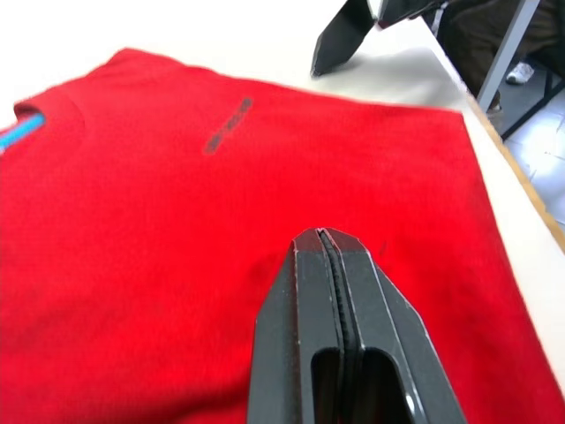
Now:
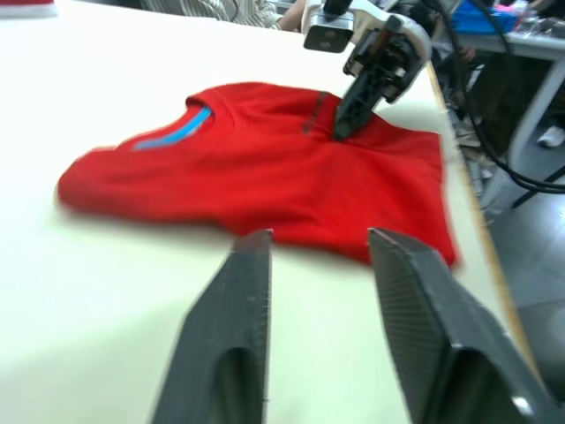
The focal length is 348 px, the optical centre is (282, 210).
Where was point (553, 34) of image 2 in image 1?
out of view
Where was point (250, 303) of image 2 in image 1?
on the gripper
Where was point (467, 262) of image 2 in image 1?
[523, 275]
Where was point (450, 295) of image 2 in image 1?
on the gripper
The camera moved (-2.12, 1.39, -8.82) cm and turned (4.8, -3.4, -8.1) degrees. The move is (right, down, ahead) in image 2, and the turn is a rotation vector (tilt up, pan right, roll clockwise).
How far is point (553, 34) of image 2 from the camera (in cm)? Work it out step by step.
Same point in image 1: out of view, so can't triangulate
Estimated depth ≈ 104.8 cm
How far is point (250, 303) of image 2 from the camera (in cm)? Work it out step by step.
Same point in image 1: it moves with the camera, so can't triangulate
Estimated depth ≈ 6.3 cm
